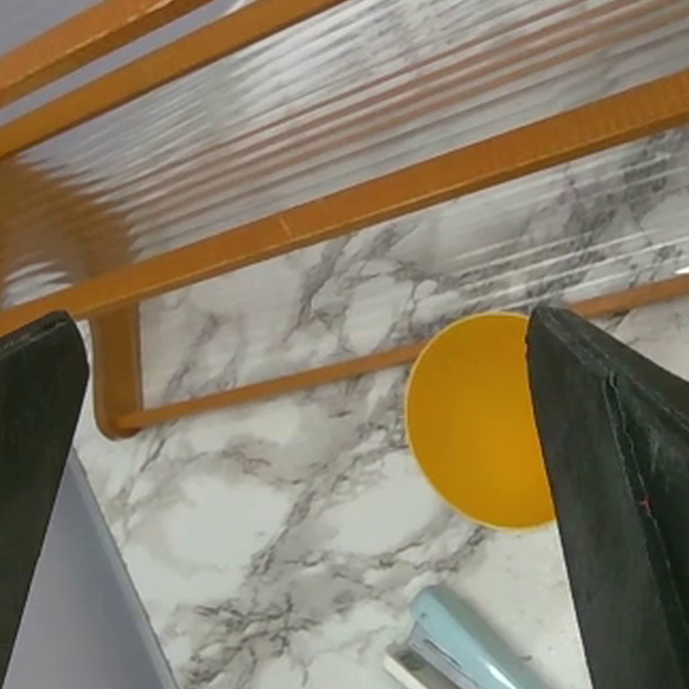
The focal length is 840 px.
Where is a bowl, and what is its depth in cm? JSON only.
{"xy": [468, 406], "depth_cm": 37.0}
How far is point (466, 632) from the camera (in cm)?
44.4
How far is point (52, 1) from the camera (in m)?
0.370
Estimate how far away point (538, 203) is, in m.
0.513
